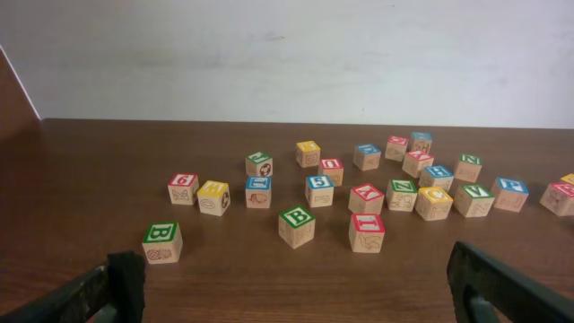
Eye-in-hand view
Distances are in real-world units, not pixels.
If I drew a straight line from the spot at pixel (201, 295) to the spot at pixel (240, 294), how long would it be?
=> 3.7 cm
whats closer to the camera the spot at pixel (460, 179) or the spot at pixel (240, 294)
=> The spot at pixel (240, 294)
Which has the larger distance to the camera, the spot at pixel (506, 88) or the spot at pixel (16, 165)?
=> The spot at pixel (506, 88)
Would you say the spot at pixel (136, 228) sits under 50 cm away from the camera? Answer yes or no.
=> Yes
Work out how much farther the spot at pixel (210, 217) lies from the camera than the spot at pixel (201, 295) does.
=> 9.3 cm
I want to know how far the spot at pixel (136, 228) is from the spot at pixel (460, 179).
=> 46.0 cm
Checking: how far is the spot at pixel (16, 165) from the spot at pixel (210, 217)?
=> 36.5 cm
